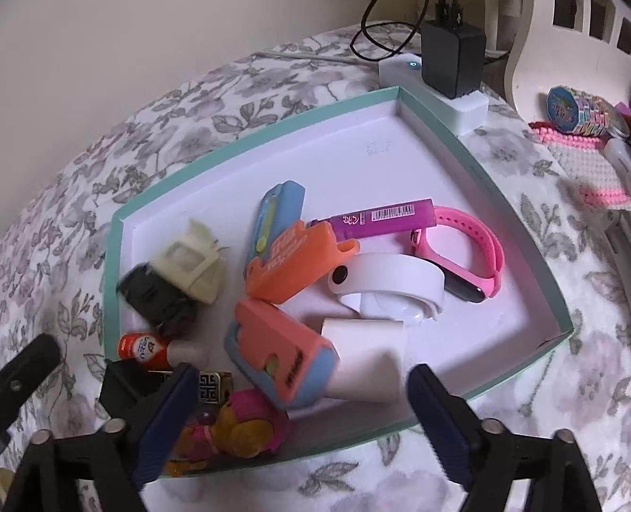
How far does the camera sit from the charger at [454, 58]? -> I'd estimate 6.7 inches.
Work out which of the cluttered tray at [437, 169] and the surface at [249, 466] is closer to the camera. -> The surface at [249, 466] is closest.
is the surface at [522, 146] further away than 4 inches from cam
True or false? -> true
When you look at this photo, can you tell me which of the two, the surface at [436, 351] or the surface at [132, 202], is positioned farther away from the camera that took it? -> The surface at [132, 202].
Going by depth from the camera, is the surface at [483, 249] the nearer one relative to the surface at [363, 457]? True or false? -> false
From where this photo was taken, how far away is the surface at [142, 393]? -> Estimated at 5.3 inches.
